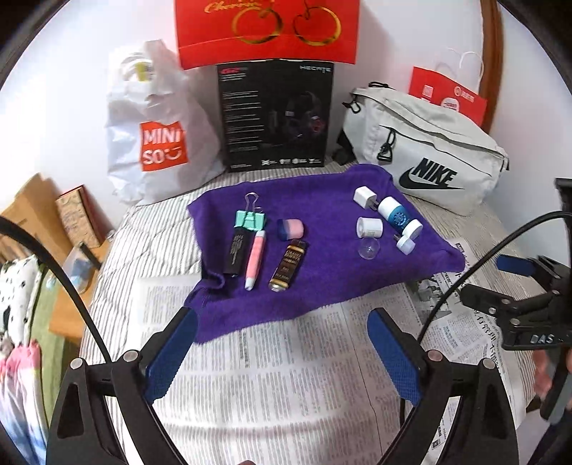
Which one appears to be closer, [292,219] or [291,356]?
[291,356]

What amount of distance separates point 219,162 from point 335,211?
9.99 inches

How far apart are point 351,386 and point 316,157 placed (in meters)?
0.42

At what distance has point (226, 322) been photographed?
219mm

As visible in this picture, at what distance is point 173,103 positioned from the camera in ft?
0.77

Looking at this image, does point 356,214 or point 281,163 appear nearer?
point 356,214

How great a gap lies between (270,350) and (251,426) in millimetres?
85

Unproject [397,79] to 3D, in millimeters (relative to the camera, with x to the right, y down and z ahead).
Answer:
(285, -418, 366)

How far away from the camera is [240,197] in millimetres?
341

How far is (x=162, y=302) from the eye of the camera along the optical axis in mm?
244

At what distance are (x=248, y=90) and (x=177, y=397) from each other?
456mm

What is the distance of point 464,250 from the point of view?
11.25 inches

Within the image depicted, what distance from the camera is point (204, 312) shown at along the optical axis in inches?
8.05

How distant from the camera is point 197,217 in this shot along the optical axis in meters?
0.30

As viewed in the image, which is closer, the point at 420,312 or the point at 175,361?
the point at 175,361

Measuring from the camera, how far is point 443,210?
0.37 meters

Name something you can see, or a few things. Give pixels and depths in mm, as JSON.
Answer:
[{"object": "dark tube", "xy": [238, 252], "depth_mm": 281}, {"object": "pink-and-blue eraser", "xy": [290, 229], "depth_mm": 297}, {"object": "pink pen-like stick", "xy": [256, 259], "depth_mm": 267}, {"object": "white shopping bag", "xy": [157, 136], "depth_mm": 274}, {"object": "pale waist bag", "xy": [425, 147], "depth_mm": 316}, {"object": "purple towel", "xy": [322, 286], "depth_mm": 246}]

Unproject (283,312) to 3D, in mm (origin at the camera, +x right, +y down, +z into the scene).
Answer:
(1, 69, 229)
